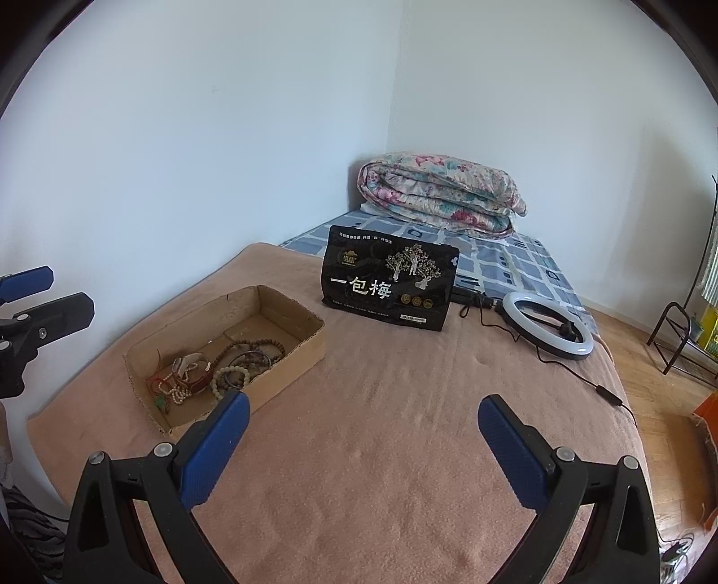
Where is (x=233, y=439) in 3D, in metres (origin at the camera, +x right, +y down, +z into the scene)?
(-0.048, 0.049, 0.089)

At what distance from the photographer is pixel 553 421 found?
0.321 metres

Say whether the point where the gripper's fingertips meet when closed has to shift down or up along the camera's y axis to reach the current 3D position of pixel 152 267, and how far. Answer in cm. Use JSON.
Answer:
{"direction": "up", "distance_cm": 12.5}

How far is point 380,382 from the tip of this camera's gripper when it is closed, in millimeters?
259

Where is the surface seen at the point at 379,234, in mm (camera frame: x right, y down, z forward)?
(34, -134, 468)

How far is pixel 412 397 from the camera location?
0.361 meters

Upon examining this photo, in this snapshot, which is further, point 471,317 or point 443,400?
point 471,317

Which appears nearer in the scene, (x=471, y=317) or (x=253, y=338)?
(x=253, y=338)

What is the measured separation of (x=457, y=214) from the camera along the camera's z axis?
108.7cm

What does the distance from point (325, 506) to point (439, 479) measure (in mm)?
128

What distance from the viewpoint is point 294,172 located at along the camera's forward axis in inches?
30.69

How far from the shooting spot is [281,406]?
327 millimetres

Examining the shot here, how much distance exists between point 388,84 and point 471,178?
0.817 meters

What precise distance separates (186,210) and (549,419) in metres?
0.769

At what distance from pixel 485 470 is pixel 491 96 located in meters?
1.716

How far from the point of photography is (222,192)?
54.9 centimetres

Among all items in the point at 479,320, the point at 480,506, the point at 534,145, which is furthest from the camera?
the point at 534,145

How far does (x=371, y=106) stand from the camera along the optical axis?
1.086 m

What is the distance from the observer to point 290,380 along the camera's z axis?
35.1 centimetres

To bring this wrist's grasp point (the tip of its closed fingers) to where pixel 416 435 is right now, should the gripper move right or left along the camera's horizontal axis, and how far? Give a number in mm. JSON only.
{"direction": "right", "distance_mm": 67}

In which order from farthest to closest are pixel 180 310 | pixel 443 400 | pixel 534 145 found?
pixel 534 145 → pixel 180 310 → pixel 443 400

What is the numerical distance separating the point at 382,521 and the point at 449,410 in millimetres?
178

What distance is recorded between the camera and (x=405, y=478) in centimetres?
25.9

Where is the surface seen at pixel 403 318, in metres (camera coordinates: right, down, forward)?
(0.077, 0.013, 0.493)

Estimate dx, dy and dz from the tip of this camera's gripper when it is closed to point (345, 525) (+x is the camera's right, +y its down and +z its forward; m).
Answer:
(-0.016, 0.172, 0.080)

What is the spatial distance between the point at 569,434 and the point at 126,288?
2.612 ft

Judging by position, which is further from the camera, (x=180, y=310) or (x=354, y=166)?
(x=354, y=166)
